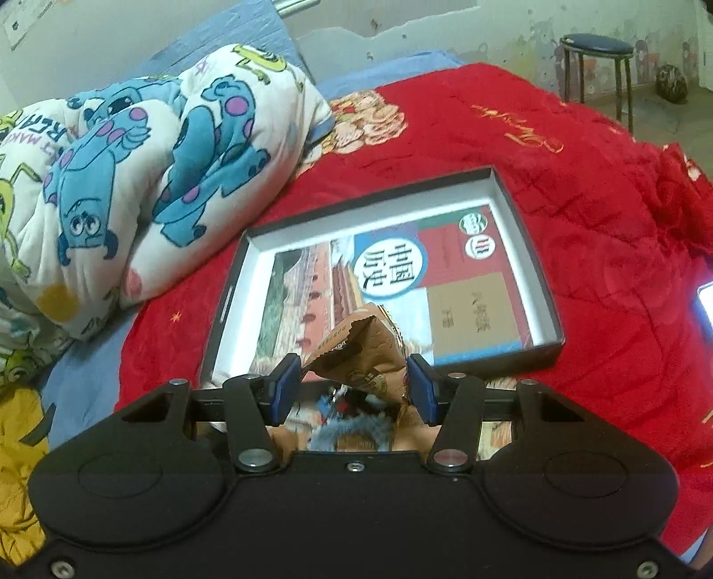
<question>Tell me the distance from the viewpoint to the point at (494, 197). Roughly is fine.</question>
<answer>I'd estimate 34 centimeters.</answer>
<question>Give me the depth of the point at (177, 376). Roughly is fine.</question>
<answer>I'd say 34 centimeters.</answer>
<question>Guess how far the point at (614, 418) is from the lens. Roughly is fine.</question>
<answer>Roughly 17 centimeters from the viewpoint.</answer>
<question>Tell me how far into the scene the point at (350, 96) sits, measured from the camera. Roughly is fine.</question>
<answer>69 centimeters.</answer>
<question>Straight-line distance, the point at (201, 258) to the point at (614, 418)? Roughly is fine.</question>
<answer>My estimate is 53 centimeters.</answer>
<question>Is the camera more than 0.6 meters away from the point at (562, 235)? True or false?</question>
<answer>false</answer>
